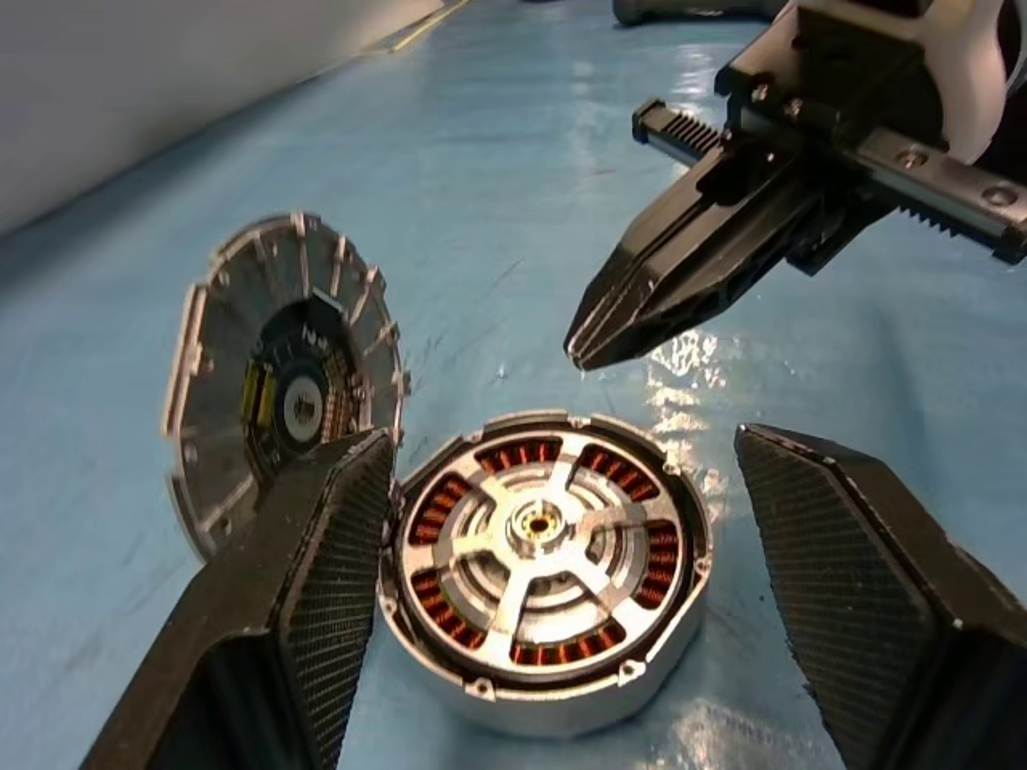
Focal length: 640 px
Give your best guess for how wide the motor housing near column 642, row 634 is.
For the motor housing near column 642, row 634, the width is 8.6 cm.
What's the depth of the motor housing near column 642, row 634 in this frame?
The motor housing near column 642, row 634 lies at roughly 15.4 cm from the camera.
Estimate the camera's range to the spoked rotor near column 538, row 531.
The spoked rotor near column 538, row 531 has a depth from the camera of 18.1 cm.
